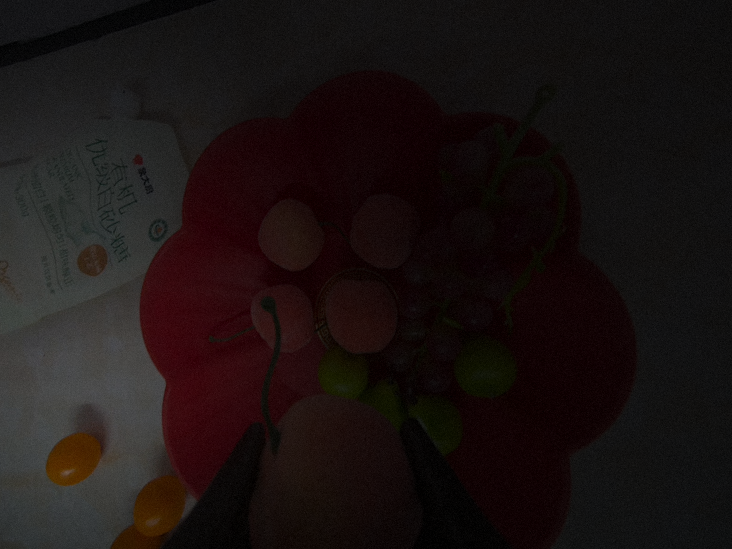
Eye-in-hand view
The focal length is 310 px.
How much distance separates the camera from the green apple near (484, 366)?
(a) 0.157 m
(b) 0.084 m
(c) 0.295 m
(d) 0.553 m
a
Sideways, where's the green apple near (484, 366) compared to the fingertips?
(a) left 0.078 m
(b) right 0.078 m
b
